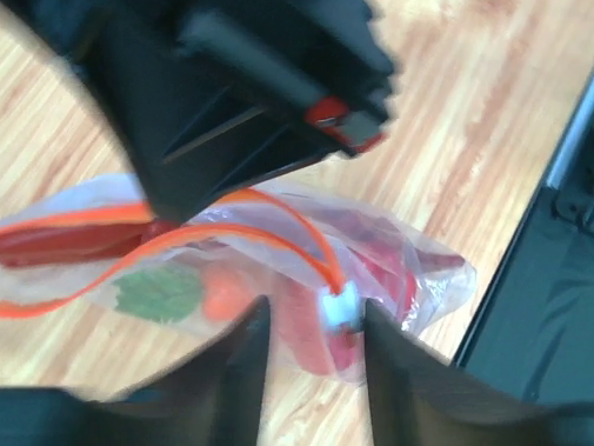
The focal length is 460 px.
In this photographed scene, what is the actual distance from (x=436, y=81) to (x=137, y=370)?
0.36m

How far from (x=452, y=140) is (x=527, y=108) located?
81 mm

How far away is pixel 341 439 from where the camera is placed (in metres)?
0.34

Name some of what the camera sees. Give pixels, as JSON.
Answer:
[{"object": "bag", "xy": [429, 275]}, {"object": "orange carrot", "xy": [218, 299]}, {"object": "fake food", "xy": [288, 323]}]

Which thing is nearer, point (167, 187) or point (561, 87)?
point (167, 187)

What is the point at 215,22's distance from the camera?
7.8cm

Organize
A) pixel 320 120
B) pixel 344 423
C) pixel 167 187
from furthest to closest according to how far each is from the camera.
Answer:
pixel 344 423, pixel 167 187, pixel 320 120

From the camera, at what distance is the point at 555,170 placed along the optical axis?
39.7 cm

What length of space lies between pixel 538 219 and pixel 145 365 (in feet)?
1.13

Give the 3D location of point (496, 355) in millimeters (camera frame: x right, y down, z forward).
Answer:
(159, 106, 351)

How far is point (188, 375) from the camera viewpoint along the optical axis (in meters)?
0.08

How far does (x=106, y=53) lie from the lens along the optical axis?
104 mm

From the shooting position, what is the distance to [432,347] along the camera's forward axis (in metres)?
0.36

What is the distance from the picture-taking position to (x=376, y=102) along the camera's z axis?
0.316 feet

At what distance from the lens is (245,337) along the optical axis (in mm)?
105

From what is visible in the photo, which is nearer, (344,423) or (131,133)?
(131,133)

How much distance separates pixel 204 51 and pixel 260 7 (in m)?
0.01

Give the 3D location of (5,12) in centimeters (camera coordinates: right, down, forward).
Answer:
(-5.2, -3.8, 8.7)
